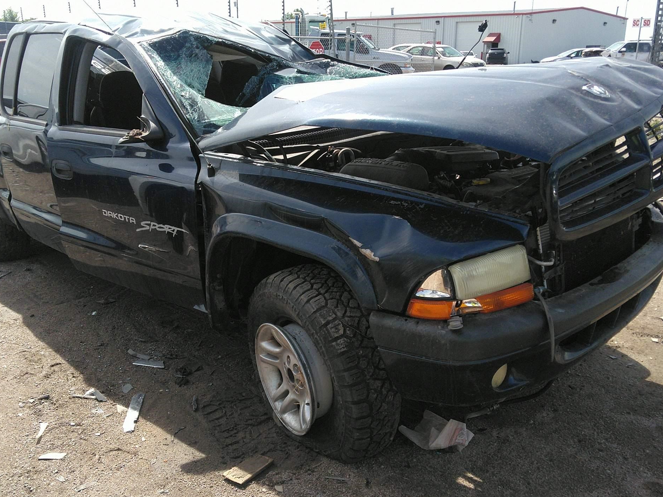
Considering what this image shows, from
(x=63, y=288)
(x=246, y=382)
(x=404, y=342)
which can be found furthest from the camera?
(x=63, y=288)

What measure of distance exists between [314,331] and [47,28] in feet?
10.4

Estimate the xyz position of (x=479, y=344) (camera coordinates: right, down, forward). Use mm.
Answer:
(508, 328, 2155)

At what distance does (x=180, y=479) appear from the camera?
2699 millimetres

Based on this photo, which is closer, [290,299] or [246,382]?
[290,299]

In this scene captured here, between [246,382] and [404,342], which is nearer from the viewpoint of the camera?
[404,342]

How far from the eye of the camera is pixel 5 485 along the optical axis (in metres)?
2.69

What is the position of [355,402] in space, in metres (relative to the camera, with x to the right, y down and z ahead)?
(0.10, 0.60, 2.47)

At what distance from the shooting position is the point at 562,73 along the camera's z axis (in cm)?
281

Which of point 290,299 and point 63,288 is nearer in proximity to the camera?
point 290,299

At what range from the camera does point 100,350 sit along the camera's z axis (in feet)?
12.7

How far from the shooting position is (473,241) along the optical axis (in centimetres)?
221

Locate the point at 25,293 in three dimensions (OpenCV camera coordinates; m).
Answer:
(-2.34, 0.34, 4.78)

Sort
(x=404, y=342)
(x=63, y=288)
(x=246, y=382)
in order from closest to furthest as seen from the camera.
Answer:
(x=404, y=342) → (x=246, y=382) → (x=63, y=288)

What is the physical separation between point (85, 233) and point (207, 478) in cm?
183

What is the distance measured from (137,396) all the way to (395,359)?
172 centimetres

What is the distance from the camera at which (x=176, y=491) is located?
2.63 m

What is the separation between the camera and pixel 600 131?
93.6 inches

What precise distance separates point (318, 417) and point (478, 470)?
0.72 meters

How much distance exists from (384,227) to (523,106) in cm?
71

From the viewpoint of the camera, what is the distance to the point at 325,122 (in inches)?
98.1

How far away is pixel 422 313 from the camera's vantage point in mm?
2219

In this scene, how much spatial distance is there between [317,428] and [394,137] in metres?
1.70
